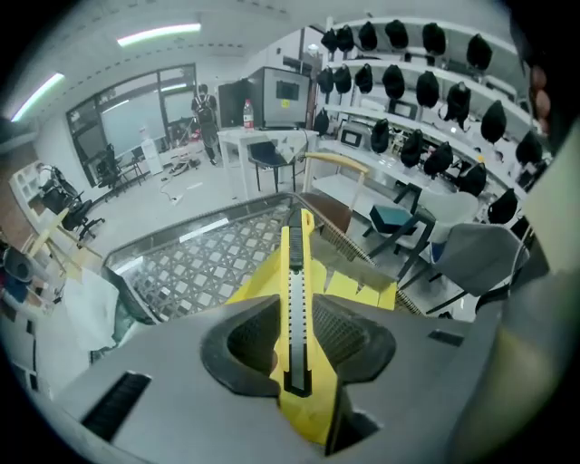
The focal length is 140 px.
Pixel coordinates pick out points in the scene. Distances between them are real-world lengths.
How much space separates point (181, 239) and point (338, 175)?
1995mm

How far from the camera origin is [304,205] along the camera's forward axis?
40.1cm

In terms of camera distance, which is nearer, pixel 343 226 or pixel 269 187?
pixel 343 226

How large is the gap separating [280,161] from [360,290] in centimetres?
140.9

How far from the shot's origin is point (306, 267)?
0.350 feet

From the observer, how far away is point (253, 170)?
211.3cm

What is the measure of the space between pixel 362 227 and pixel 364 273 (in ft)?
4.20

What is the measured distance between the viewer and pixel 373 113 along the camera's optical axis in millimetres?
759

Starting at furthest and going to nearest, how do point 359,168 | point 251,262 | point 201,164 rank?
1. point 201,164
2. point 359,168
3. point 251,262

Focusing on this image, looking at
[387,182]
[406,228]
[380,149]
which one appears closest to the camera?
[406,228]

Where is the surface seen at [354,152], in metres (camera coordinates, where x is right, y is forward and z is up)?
(0.566, 1.081, 0.703)

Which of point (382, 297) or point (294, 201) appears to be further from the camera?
point (294, 201)

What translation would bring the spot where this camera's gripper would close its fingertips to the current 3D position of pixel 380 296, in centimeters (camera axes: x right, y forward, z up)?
(14.9, 9.6, -6.6)

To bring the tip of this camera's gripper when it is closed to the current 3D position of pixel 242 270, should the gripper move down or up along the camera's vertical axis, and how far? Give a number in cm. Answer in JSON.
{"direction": "down", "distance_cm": 2.5}

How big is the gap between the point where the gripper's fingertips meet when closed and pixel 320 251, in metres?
0.14

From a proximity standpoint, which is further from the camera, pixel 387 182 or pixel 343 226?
pixel 387 182

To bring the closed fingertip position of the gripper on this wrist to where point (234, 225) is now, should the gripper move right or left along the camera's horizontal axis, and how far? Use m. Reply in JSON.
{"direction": "left", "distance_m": 0.155}

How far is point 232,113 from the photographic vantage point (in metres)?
1.03

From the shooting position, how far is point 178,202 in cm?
147.7

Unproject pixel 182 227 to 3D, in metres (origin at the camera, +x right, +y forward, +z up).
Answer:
(-0.280, 0.296, 0.005)

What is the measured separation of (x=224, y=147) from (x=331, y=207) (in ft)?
3.75

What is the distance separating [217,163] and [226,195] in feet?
4.49

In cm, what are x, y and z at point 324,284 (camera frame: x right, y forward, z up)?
(5.8, 22.9, -9.6)

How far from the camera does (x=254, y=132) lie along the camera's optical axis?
0.85 meters

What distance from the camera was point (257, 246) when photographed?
11.59 inches

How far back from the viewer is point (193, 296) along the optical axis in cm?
20.2

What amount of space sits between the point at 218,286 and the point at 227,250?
83 millimetres
